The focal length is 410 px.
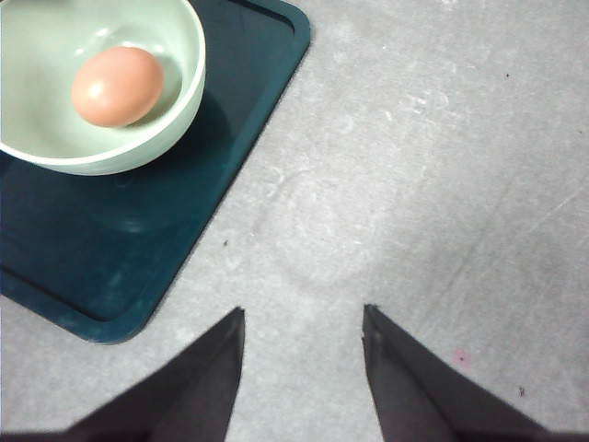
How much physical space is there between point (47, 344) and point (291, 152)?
0.619 ft

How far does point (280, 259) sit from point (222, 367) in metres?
0.165

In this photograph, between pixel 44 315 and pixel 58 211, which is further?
pixel 58 211

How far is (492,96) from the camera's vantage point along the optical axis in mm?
302

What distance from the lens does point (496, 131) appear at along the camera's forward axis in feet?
0.962

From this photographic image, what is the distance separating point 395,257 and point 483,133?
112mm

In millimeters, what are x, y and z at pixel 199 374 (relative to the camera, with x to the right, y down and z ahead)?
(-21, 31, 85)

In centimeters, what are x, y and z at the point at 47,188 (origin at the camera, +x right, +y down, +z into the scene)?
(-16.5, -2.0, 27.0)

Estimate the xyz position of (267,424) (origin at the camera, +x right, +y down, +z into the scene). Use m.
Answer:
(-0.020, 0.114, 0.233)

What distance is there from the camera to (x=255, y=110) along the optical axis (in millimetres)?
287

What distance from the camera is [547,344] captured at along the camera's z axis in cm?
24.9

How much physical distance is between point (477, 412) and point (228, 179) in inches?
8.80

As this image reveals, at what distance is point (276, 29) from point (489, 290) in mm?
236

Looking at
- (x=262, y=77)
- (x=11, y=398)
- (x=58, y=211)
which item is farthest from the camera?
(x=262, y=77)

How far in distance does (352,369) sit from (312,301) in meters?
0.045

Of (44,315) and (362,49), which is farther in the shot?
(362,49)

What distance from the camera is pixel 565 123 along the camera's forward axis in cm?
29.6

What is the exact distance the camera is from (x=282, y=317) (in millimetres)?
251

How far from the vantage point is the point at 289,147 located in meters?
0.286

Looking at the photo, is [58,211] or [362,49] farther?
[362,49]

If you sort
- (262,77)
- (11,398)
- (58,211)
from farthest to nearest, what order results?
(262,77)
(58,211)
(11,398)

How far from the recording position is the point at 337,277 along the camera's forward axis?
0.259 m

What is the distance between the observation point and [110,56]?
256 mm
